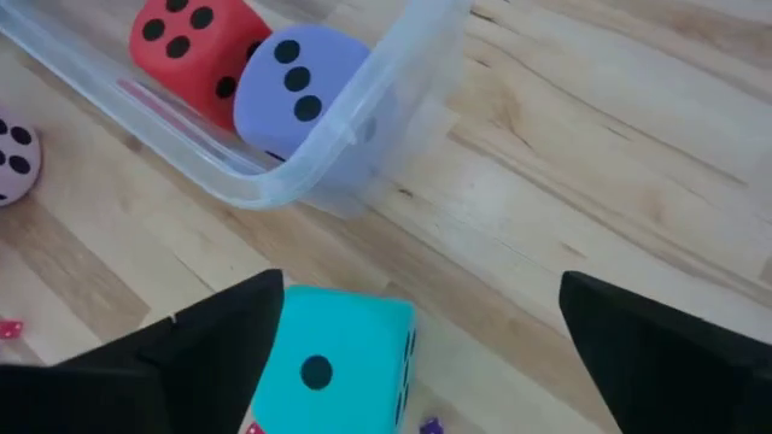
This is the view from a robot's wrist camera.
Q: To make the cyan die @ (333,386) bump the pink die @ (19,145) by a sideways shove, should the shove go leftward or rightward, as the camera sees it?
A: Leftward.
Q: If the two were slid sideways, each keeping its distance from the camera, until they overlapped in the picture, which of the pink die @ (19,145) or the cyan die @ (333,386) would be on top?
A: The cyan die.
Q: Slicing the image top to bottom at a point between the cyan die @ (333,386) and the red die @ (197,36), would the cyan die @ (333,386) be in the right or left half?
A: Right.
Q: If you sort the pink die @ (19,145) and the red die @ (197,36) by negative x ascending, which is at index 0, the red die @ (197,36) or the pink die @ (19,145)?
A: The red die.
